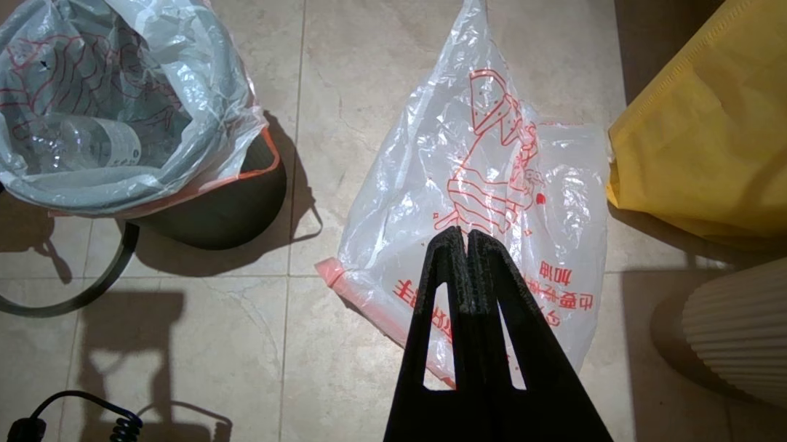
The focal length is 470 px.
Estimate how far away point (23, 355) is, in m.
0.656
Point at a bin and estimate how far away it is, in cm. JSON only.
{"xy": [217, 211], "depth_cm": 55.5}
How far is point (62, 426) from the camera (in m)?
0.636
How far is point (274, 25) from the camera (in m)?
0.750
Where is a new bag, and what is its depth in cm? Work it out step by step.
Position in the image: (471, 168)
Endpoints: (384, 141), (604, 262)
Span in pixels = √((604 − 384)² + (262 − 141)²) = 251 px
Real span ≈ 32.7 cm
Distance = focal length × real span / span in pixels = 470 × 32.7 / 251 = 61.2 cm
